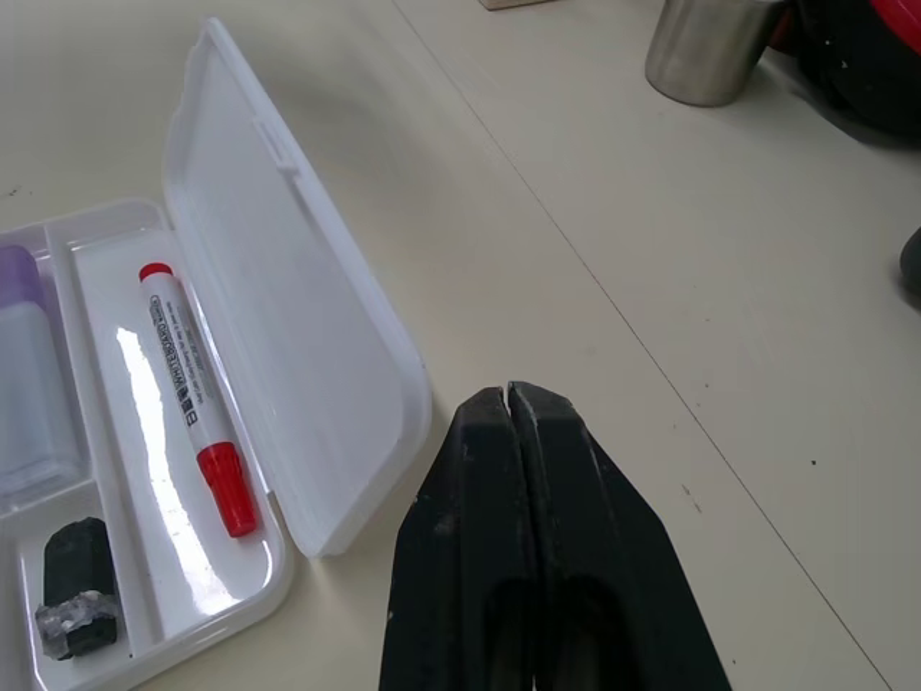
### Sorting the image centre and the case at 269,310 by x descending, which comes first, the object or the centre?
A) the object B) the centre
B

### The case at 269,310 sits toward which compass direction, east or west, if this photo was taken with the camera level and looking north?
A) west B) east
A

